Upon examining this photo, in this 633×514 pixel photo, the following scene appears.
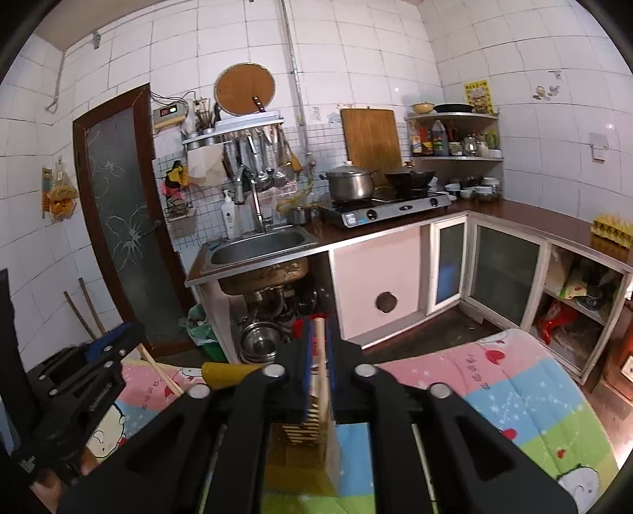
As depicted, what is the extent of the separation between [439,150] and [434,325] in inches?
49.26

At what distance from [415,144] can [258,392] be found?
1.932 m

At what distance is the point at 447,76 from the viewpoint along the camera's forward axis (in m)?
1.448

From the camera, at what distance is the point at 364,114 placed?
56.76 inches

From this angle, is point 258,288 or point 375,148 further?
point 375,148

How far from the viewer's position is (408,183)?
126.0cm

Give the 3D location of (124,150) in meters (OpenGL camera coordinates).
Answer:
(-1.204, 0.679, -1.050)

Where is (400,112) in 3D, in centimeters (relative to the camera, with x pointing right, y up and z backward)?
(62.6, 111.3, -153.3)

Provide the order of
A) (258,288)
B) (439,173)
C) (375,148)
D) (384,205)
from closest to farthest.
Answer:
1. (258,288)
2. (384,205)
3. (375,148)
4. (439,173)

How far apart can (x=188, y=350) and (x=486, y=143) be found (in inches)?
106.25

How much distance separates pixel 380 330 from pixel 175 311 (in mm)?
1385

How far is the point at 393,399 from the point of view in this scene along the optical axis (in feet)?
0.205

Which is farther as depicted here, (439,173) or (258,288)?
(439,173)

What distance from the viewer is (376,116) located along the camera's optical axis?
57.87 inches

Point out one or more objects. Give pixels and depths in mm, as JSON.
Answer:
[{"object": "stick", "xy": [158, 370], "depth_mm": 183}]

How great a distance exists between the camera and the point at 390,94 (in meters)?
1.464

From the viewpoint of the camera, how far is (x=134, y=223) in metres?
1.222

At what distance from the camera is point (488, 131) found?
1.311 meters
